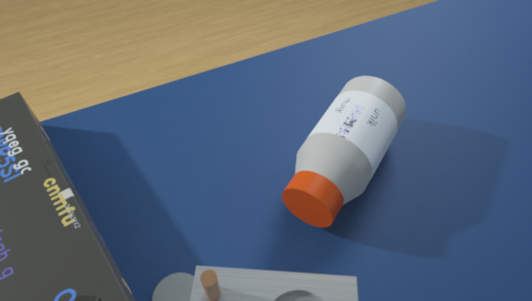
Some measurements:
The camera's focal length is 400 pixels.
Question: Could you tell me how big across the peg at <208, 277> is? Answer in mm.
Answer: 6 millimeters

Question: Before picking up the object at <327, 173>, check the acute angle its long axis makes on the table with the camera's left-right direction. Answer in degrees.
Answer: 58 degrees

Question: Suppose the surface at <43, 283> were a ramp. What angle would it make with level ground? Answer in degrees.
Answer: 0 degrees

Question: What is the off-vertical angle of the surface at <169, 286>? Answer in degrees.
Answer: 90 degrees

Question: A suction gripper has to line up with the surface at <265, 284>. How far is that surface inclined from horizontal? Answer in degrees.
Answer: 0 degrees

